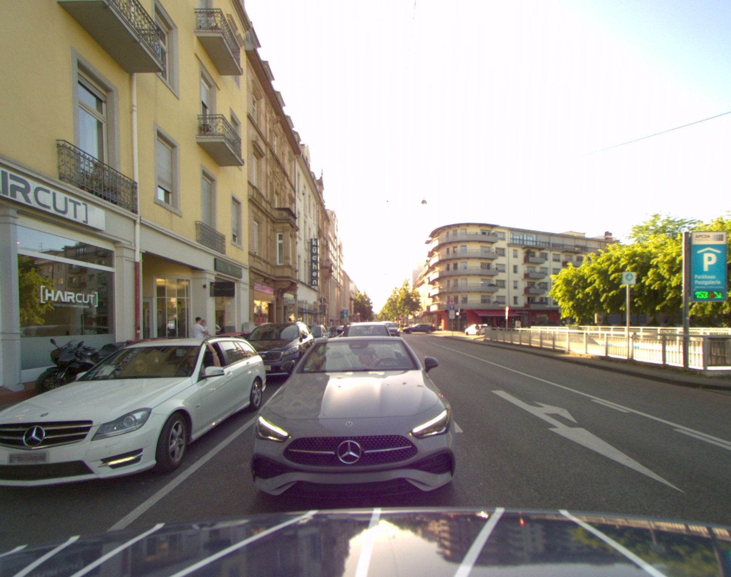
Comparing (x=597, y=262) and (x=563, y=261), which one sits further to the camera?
(x=563, y=261)

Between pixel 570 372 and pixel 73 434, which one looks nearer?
pixel 73 434

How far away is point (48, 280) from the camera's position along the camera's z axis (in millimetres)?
11555

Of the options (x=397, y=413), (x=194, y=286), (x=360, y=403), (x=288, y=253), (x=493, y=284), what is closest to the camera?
(x=397, y=413)

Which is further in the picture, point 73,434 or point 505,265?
point 505,265

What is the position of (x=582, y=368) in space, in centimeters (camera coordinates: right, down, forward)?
(809, 297, 1296)

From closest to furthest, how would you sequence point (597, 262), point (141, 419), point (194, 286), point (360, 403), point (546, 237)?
point (360, 403), point (141, 419), point (194, 286), point (597, 262), point (546, 237)

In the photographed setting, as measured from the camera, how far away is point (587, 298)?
30856 mm

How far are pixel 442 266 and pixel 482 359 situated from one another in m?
50.6

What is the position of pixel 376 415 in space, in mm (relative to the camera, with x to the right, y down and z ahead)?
(100, 1111, 3046)

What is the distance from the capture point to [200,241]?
14.2m

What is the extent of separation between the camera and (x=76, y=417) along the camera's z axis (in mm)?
3606

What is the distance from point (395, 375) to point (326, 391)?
1.72 m

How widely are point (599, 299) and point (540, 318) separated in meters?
39.4

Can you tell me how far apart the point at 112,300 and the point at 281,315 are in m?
16.0

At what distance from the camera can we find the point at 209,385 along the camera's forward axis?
4775 mm

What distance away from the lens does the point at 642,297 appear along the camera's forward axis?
26.0 metres

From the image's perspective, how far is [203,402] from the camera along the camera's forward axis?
15.3 feet

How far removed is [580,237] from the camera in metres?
71.3

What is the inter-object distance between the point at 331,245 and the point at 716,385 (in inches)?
2031

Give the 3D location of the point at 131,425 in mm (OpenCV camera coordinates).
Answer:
(-2297, 1353, 3511)

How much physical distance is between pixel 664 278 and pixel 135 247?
98.3 ft

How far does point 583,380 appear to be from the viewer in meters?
9.96
